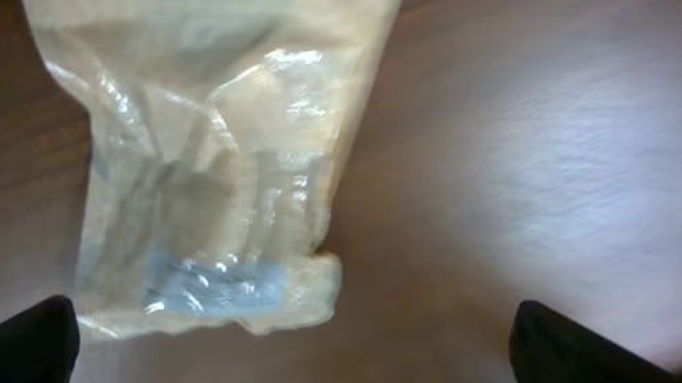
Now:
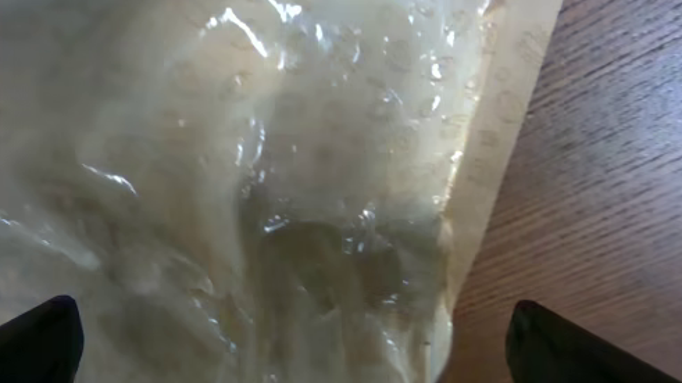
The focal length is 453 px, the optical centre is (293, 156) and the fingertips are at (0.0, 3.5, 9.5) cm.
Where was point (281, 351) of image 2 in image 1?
[257, 204]
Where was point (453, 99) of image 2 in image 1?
[334, 106]
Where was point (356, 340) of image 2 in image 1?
[286, 205]
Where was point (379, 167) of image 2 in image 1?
[302, 134]
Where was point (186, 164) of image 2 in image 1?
[230, 113]
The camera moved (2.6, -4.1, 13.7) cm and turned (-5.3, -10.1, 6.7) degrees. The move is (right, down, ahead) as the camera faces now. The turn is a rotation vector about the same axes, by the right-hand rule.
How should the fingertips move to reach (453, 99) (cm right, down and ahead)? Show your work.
Same point in image 1: (334, 106)
Lens distortion: small
With the camera's turn undone = (334, 106) rotated by (5.3, 10.1, -6.7) degrees = (409, 51)
Shift in y = 51 - 99 = -48 px
Pixels from centre = 51 - 156 = -105 px
Depth = (focal length * move down - pixels from centre * move ahead) / shift = (453 * (-4.1) - (-105) * 13.7) / (-48) = (-1857.3 - (-1438.5)) / (-48) = -418.8 / (-48) = 8.7 cm
Right of the camera = (x - centre x) * depth / focal length = (453 - 293) * 8.7 / 453 = 3.1 cm
Down from the camera = (y - centre y) * depth / focal length = (99 - 156) * 8.7 / 453 = -1.1 cm
From the fingertips = (right, down, depth) - fingertips = (3.1, -1.1, 8.7) - (0.0, 3.5, 9.5) = (3.1, -4.6, -0.8) cm
Would closing now pinch that exact spot? no
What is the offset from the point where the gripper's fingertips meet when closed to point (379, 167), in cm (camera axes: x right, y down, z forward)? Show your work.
Same point in image 1: (302, 134)
Lens distortion: small
With the camera's turn undone = (302, 134) rotated by (5.3, 10.1, -6.7) degrees = (378, 85)
Shift in y = 85 - 167 = -82 px
Pixels from centre = 85 - 156 = -71 px
Depth = (focal length * move down - pixels from centre * move ahead) / shift = (453 * (-4.1) - (-71) * 13.7) / (-82) = (-1857.3 - (-972.7)) / (-82) = -884.6 / (-82) = 10.8 cm
Right of the camera = (x - centre x) * depth / focal length = (379 - 293) * 10.8 / 453 = 2.1 cm
Down from the camera = (y - centre y) * depth / focal length = (167 - 156) * 10.8 / 453 = 0.3 cm
From the fingertips = (right, down, depth) - fingertips = (2.1, 0.3, 10.8) - (0.0, 3.5, 9.5) = (2.1, -3.2, 1.3) cm
Would closing now pinch that exact spot? no
